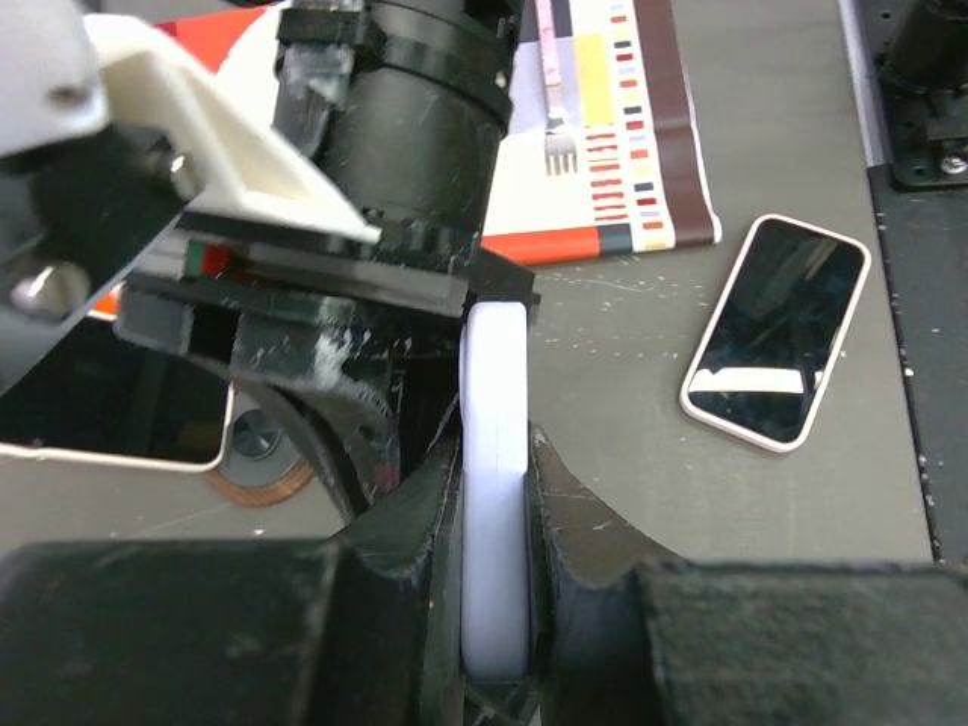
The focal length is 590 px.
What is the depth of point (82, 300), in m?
0.064
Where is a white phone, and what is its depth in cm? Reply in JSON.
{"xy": [493, 515], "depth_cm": 10.5}
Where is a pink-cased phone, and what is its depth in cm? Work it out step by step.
Location: (775, 333)
Edges: (716, 308), (837, 355)
Size in pixels = sqrt((837 - 716)**2 + (355 - 308)**2) = 130 px
True size ~ 7.7 cm
Distance = focal length * true size / size in pixels = 590 * 7.7 / 130 = 34.9 cm
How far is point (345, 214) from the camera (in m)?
0.102
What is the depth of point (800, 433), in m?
0.345
